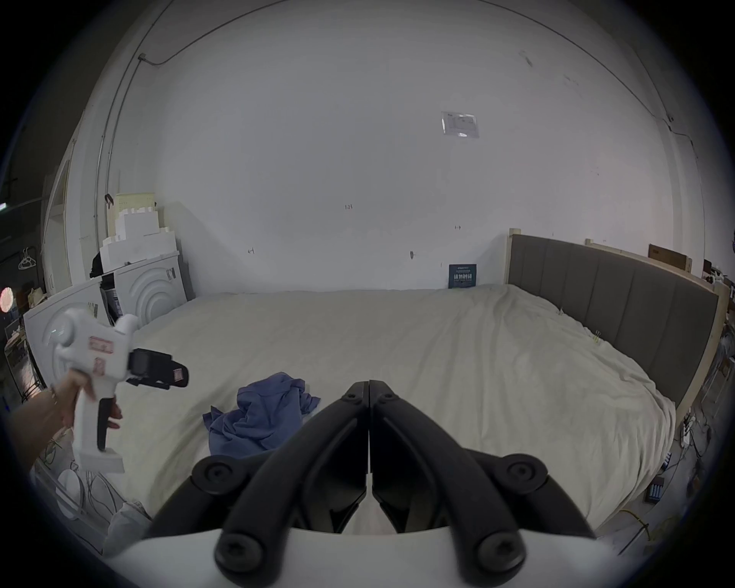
Measure pixel (323, 214) to the shirt at (261, 414), straight line.
Options: 2278 mm | 1072 mm
Answer:
1072 mm
Distance between pixel (449, 160) and pixel (484, 146) please
Options: 557 mm | 381 mm | 261 mm
Answer:
261 mm
So how far is pixel (251, 154) from pixel (458, 316)?
Options: 674 mm | 3125 mm | 1451 mm
Answer:
1451 mm
I'm wondering how far pixel (467, 256) is from pixel (194, 391).
Options: 2956 mm | 636 mm | 1371 mm | 295 mm
Answer:
1371 mm
In terms of distance from the camera, does the shirt at (261, 414) exceed pixel (449, 160)?
Options: No | Yes
Answer:
No
What is the distance between the camera and pixel (194, 391)?
Options: 101 mm | 203 mm | 406 mm
Answer:
406 mm
Give me the depth of pixel (484, 146).
Options: 968 mm | 505 mm
Answer:
968 mm
Of pixel (467, 256) and pixel (458, 316), is the latter farther from the camera?
Options: Yes | No
Answer:
No
